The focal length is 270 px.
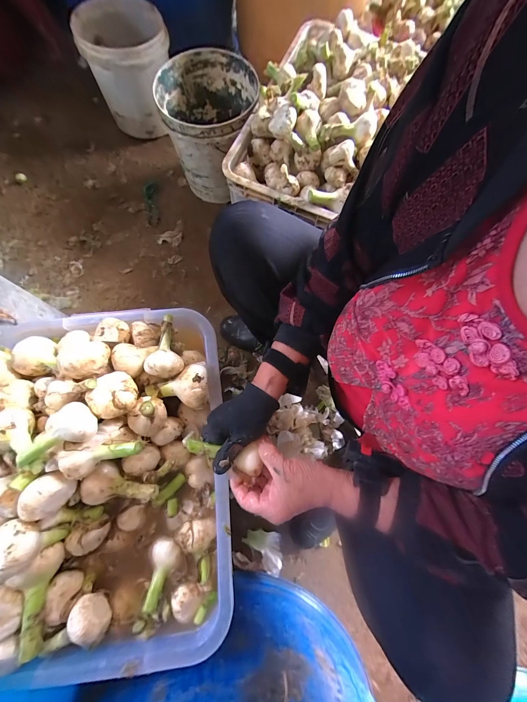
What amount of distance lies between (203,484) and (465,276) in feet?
1.360

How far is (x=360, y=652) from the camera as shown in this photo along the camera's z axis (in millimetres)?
605

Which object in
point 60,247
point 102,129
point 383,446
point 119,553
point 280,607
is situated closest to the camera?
point 383,446

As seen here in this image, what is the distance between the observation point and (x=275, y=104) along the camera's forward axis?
1.837 feet

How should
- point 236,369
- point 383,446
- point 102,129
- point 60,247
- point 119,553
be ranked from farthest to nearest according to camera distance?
point 102,129 → point 60,247 → point 236,369 → point 119,553 → point 383,446

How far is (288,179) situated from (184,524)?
647mm

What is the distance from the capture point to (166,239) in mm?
857

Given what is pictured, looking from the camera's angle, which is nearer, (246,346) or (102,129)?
(246,346)

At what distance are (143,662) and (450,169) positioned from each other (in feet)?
1.985

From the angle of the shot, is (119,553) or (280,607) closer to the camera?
(119,553)

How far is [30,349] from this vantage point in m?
0.406

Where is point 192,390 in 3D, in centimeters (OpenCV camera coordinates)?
(-10.4, 5.8, 39.4)

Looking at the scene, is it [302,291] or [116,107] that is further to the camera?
[116,107]

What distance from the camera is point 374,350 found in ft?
0.858

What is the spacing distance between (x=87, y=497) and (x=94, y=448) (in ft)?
0.240

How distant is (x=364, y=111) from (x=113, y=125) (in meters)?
0.994

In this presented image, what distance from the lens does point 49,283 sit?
2.700 ft

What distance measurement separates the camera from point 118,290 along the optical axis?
2.700 ft

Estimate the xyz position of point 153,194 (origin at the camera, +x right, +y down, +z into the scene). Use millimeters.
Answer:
(-358, -512, 878)

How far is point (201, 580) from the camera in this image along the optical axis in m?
0.383

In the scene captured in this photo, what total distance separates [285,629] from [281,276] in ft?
1.954

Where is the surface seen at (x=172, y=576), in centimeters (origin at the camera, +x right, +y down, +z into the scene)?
(-13.2, 32.8, 39.0)

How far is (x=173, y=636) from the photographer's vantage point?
1.205 feet
